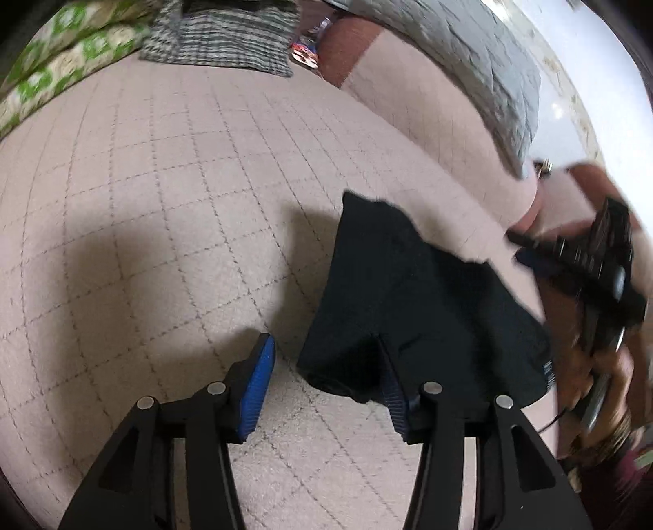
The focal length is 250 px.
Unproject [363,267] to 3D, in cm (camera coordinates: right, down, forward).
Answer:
(2.5, -0.4, 15.6)

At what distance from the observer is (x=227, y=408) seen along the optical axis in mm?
68

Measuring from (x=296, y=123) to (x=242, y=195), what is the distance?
0.139 meters

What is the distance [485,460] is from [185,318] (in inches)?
5.48

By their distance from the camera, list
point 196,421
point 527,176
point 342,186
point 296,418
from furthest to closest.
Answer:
point 527,176, point 342,186, point 296,418, point 196,421

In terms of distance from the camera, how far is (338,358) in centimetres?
12.6

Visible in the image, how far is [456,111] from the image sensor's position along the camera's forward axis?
41.5 cm

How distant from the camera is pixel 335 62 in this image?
0.374 m

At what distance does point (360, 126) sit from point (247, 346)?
0.348 metres

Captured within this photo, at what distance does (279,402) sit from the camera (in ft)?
0.390

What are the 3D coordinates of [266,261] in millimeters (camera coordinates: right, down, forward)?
(-36, -8, 155)

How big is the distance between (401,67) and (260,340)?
554 millimetres

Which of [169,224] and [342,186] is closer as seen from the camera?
[169,224]

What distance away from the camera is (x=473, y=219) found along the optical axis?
1.432 feet

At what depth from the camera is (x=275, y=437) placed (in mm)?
107

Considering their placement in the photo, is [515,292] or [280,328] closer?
[280,328]

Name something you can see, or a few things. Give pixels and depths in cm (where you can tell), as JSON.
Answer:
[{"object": "black pants", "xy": [412, 310]}, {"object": "grey quilted cushion", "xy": [469, 57]}, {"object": "green patterned cushion", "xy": [61, 61]}, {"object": "pink quilted sofa seat", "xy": [163, 228], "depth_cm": 12.3}]

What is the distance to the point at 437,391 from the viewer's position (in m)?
0.071
